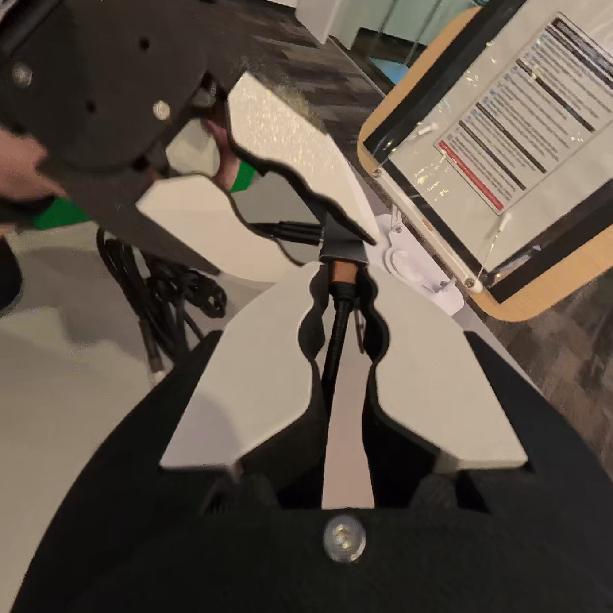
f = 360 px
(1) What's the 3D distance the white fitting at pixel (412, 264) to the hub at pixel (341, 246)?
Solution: 48.3 cm
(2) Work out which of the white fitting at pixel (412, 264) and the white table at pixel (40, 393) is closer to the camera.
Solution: the white table
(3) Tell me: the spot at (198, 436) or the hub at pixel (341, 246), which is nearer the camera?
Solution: the spot at (198, 436)
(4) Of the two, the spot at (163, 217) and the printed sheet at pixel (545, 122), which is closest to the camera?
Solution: the spot at (163, 217)
